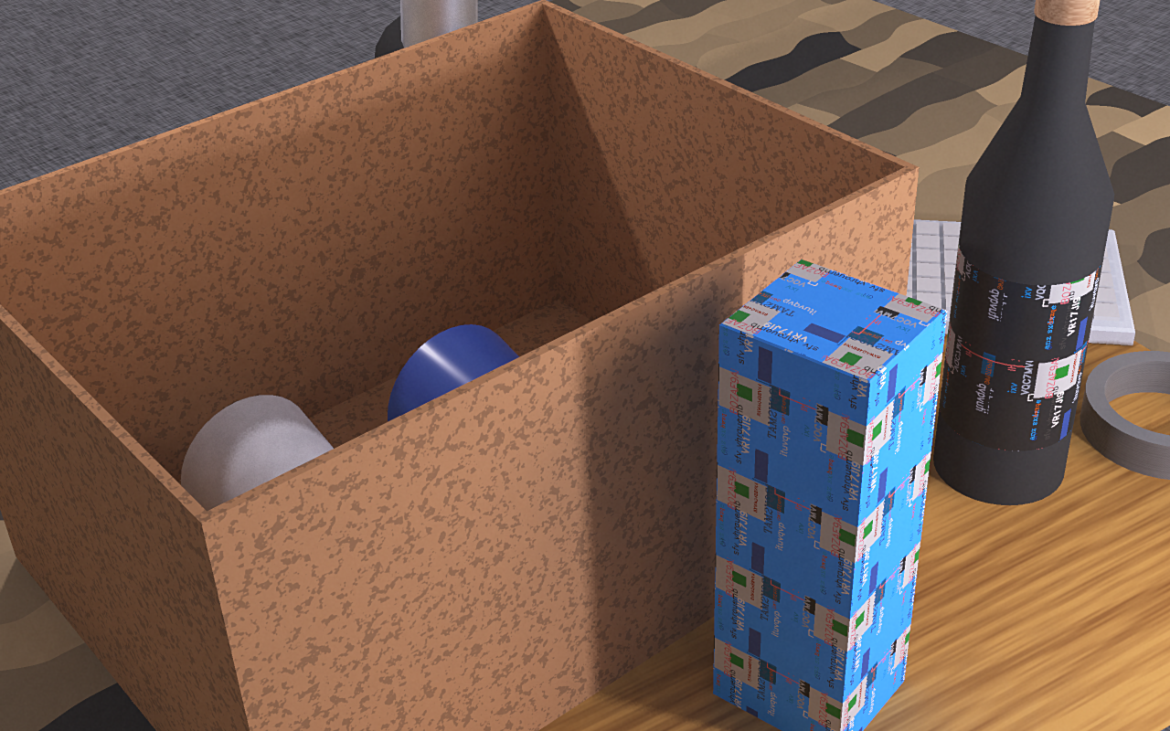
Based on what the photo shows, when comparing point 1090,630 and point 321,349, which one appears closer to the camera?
point 1090,630

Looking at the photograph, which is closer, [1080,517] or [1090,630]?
[1090,630]

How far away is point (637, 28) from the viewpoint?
4.850 ft

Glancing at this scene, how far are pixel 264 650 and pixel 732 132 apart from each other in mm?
405

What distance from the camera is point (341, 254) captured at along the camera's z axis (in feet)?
3.13

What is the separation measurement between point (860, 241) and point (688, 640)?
0.23 m

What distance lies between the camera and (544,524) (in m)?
0.71

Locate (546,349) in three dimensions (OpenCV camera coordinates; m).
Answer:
(-0.016, -0.007, 0.666)

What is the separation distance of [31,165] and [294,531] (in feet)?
8.37

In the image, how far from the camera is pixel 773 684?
0.76 m

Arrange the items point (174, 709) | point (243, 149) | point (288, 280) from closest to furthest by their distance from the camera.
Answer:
point (174, 709)
point (243, 149)
point (288, 280)

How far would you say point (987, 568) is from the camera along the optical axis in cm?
86.5

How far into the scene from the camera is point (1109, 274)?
107.1 cm

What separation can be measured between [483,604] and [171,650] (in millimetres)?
139

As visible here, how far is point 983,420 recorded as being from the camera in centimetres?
88.0

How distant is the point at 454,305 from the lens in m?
1.03

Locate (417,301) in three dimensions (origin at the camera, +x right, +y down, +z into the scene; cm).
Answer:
(-10.7, -4.1, 101.0)

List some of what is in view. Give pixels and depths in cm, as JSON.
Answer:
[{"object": "bottle", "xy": [1026, 277], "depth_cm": 81.9}]
